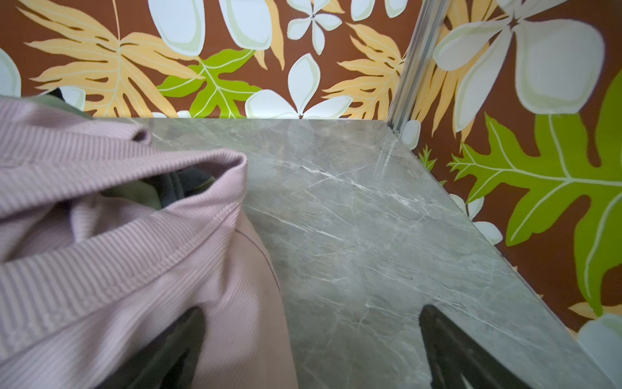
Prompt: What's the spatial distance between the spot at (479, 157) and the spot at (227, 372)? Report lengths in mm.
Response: 398 mm

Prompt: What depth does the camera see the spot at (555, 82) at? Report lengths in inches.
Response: 9.4 in

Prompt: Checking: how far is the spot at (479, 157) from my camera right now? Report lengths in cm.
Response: 33.2 cm

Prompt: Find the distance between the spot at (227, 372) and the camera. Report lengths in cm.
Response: 8.8 cm

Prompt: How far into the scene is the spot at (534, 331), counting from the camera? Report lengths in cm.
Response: 18.9 cm

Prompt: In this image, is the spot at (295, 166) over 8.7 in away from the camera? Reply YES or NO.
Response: YES

